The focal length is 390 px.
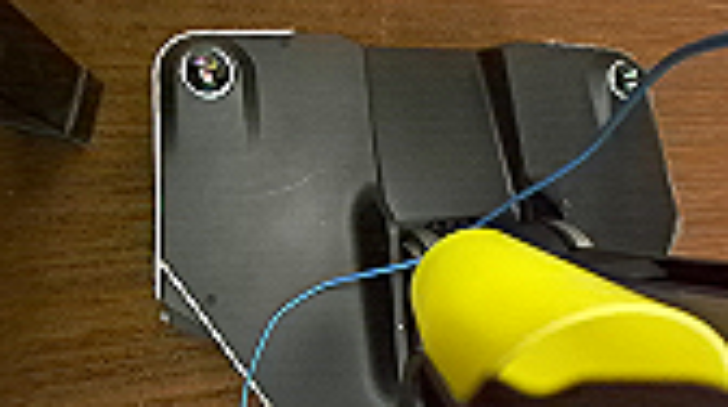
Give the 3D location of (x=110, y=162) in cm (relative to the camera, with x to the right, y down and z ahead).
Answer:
(-40.9, -6.7, 63.3)

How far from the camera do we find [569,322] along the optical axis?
0.12 metres

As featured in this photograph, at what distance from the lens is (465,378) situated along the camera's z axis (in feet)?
0.41

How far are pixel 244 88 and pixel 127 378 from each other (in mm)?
497

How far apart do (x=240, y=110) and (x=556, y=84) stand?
1.345ft

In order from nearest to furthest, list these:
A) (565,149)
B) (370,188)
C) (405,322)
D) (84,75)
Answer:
(405,322), (370,188), (565,149), (84,75)

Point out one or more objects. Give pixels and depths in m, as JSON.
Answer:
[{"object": "yellow bowl", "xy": [543, 318], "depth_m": 0.118}]

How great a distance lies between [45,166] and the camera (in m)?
0.62

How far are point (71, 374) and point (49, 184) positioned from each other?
0.29 metres

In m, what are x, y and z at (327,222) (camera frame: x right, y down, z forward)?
(-0.039, 0.020, 0.415)

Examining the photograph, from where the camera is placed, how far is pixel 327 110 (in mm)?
443

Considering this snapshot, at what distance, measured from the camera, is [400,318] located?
0.37m

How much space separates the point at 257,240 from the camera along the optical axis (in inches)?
15.64

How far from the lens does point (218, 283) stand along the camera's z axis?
38.0 centimetres

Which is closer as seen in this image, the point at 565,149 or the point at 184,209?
the point at 184,209

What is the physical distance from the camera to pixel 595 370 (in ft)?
0.47

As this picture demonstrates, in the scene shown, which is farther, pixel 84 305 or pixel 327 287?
pixel 84 305

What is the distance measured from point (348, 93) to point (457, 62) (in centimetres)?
18.7
